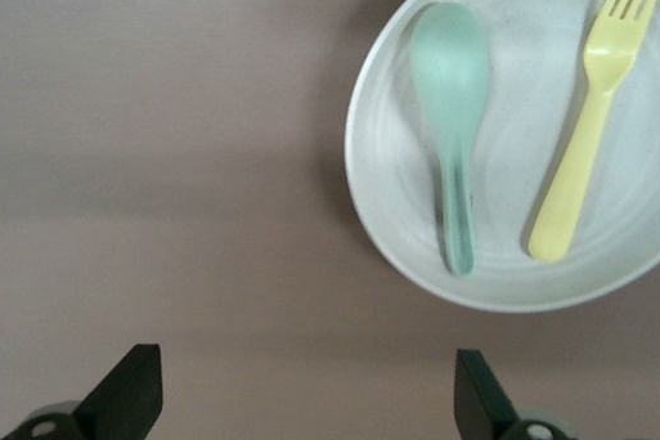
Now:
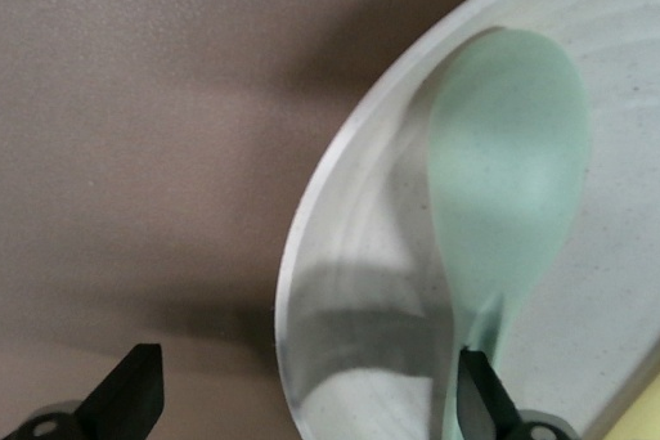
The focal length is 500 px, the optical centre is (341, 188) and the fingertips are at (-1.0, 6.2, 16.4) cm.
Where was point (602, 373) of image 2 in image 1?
[526, 181]
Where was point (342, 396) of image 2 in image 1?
[386, 212]
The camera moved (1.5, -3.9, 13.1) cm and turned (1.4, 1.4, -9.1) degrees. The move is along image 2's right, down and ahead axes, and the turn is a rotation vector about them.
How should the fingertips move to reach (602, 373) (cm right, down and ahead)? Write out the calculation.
Match in image 1: (526, 181)
Lens distortion: small
Corrected for the turn = (526, 181) rotated by (-1.4, -1.4, 9.1) degrees = (510, 221)
Disparity in y = 221 − 373 = -152 px
Pixels from centre = 221 − 188 = 33 px
Depth = (focal length × move down − pixels from centre × move ahead) ÷ disparity = (500 × (-3.9) − 33 × 13.1) ÷ (-152) = (-1950 − 432.3) ÷ (-152) = -2382.3 ÷ (-152) = 15.7 cm
Right of the camera = (x − centre x) × depth ÷ focal length = (602 − 341) × 15.7 ÷ 500 = 8.2 cm
Down from the camera = (y − centre y) × depth ÷ focal length = (373 − 188) × 15.7 ÷ 500 = 5.8 cm
Offset = (right, down, depth) − fingertips = (8.2, 5.8, 15.7) − (-1.0, 6.2, 16.4) = (9.2, -0.4, -0.7) cm
Between the fingers? no
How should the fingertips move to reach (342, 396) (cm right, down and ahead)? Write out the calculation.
Match in image 1: (386, 212)
Lens distortion: small
Corrected for the turn = (386, 212) rotated by (-1.4, -1.4, 9.1) degrees = (368, 230)
Disparity in y = 230 − 396 = -166 px
Pixels from centre = 230 − 188 = 42 px
Depth = (focal length × move down − pixels from centre × move ahead) ÷ disparity = (500 × (-3.9) − 42 × 13.1) ÷ (-166) = (-1950 − 550.2) ÷ (-166) = -2500.2 ÷ (-166) = 15.1 cm
Right of the camera = (x − centre x) × depth ÷ focal length = (342 − 341) × 15.1 ÷ 500 = 0.0 cm
Down from the camera = (y − centre y) × depth ÷ focal length = (396 − 188) × 15.1 ÷ 500 = 6.3 cm
Offset = (right, down, depth) − fingertips = (0.0, 6.3, 15.1) − (-1.0, 6.2, 16.4) = (1.0, 0.1, -1.3) cm
Between the fingers? yes
